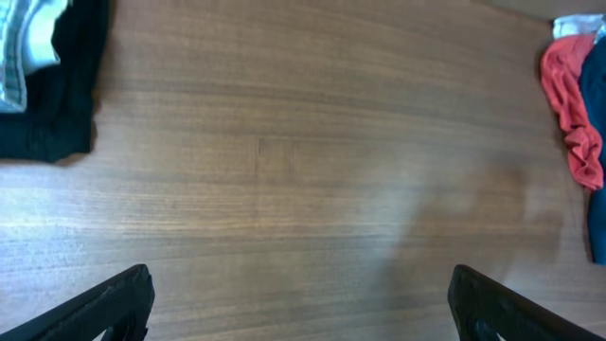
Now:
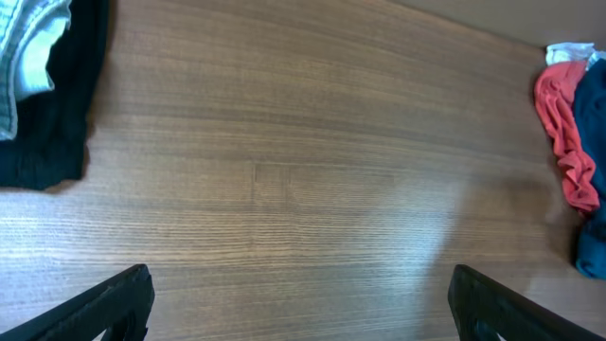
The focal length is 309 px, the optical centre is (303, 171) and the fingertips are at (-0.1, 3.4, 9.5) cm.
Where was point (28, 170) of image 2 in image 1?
[39, 144]
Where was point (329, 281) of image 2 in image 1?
[332, 251]
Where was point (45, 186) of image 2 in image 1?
[56, 158]
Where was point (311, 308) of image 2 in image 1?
[314, 276]
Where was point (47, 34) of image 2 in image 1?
[51, 7]
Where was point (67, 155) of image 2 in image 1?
[75, 130]
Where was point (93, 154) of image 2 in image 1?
[100, 129]
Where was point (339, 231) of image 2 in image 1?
[342, 203]
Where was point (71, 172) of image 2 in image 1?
[80, 146]
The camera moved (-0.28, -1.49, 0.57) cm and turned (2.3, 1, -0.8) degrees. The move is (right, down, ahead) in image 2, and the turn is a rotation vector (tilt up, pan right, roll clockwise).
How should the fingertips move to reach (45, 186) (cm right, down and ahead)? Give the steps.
Match in image 1: (56, 158)
Lens distortion: small
Corrected for the turn = (56, 158) rotated by (-2.3, -1, 0.8) degrees = (47, 167)
Parallax in y = 167 - 186 = -19 px
Pixels from centre = 167 - 171 = -4 px
Depth = (focal length * move down - pixels from centre * move ahead) / parallax = (309 * (-1.49) - (-4) * 0.57) / (-19) = (-460.41 - (-2.28)) / (-19) = -458.13 / (-19) = 24.1 cm
Right of the camera: about -20.5 cm
Down from the camera: about 1.2 cm
From the fingertips = (right, down, depth) - fingertips = (-20.5, 1.2, 24.1) - (-0.1, 3.4, 9.5) = (-20.4, -2.2, 14.6) cm
Between the fingers? no
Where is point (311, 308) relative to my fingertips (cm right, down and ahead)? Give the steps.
Match in image 1: (314, 276)
Lens distortion: small
Corrected for the turn = (314, 276) rotated by (-2.3, -1, 0.8) degrees = (307, 290)
Parallax in y = 290 - 308 = -18 px
Pixels from centre = 290 - 171 = 119 px
Depth = (focal length * move down - pixels from centre * move ahead) / parallax = (309 * (-1.49) - 119 * 0.57) / (-18) = (-460.41 - 67.83) / (-18) = -528.24 / (-18) = 29.3 cm
Right of the camera = (x - centre x) * depth / focal length = (311 - 303) * 29.3 / 309 = 0.8 cm
Down from the camera = (y - centre y) * depth / focal length = (308 - 171) * 29.3 / 309 = 13.0 cm
From the fingertips = (right, down, depth) - fingertips = (0.8, 13.0, 29.3) - (-0.1, 3.4, 9.5) = (0.9, 9.6, 19.8) cm
Between the fingers? no
